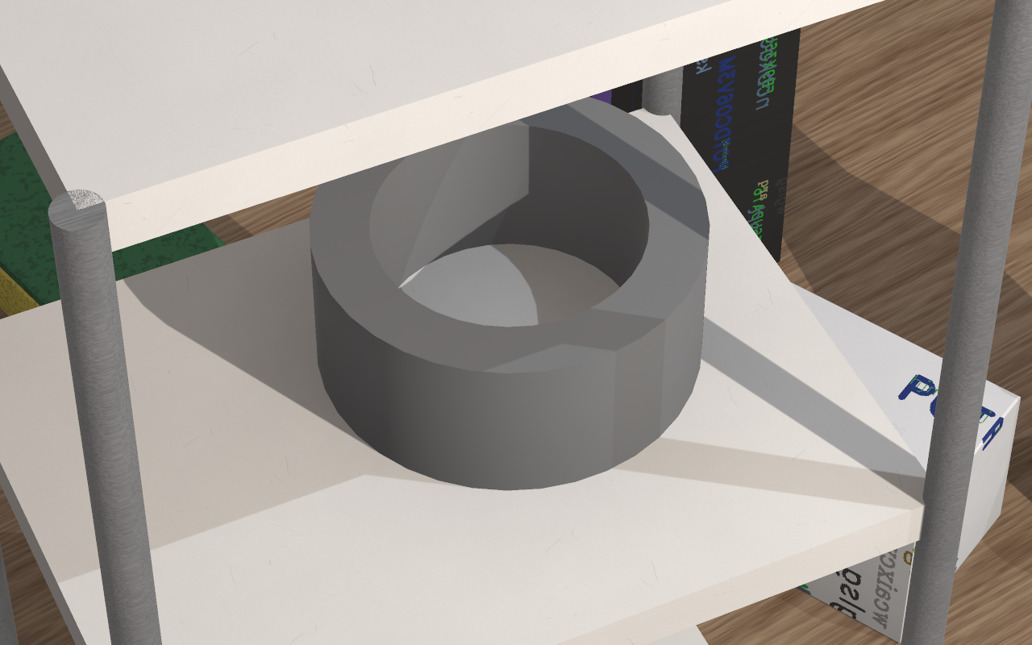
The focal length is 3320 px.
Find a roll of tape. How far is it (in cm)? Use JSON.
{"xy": [524, 376], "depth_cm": 86.4}
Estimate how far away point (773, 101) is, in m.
1.195
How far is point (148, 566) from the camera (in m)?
0.760
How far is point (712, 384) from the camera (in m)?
0.924
